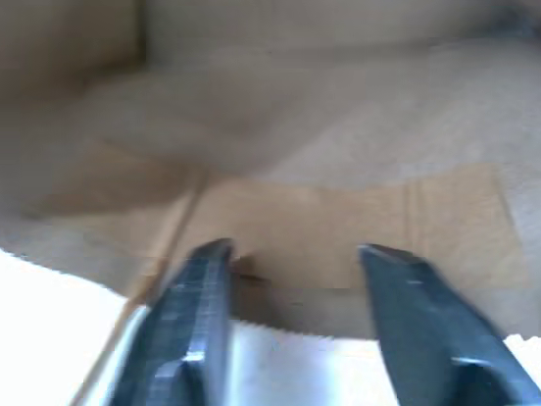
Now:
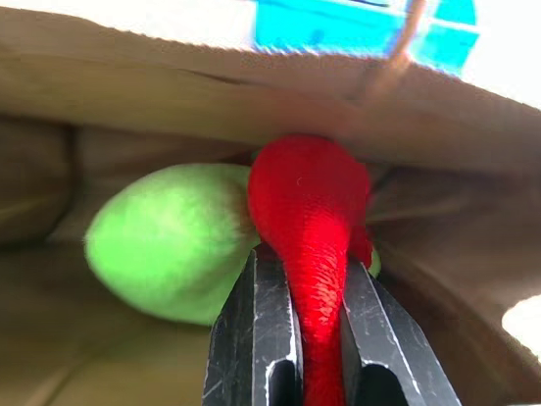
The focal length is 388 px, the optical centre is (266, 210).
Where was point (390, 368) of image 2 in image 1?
on the gripper
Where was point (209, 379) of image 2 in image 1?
on the gripper
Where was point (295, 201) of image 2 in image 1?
out of view
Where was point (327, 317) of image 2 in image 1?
moved
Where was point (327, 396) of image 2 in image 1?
moved
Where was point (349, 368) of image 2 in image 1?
on the gripper
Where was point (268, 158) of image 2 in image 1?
out of view
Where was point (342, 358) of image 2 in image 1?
on the gripper
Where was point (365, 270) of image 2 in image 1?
on the gripper
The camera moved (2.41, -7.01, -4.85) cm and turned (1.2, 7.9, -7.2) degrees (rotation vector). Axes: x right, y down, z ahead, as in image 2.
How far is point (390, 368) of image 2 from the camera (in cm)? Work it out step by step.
Match in image 1: it moves with the camera, so can't triangulate
Estimated depth ≈ 5.8 cm
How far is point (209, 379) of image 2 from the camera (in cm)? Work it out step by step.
Match in image 1: it moves with the camera, so can't triangulate
Estimated depth ≈ 6.2 cm
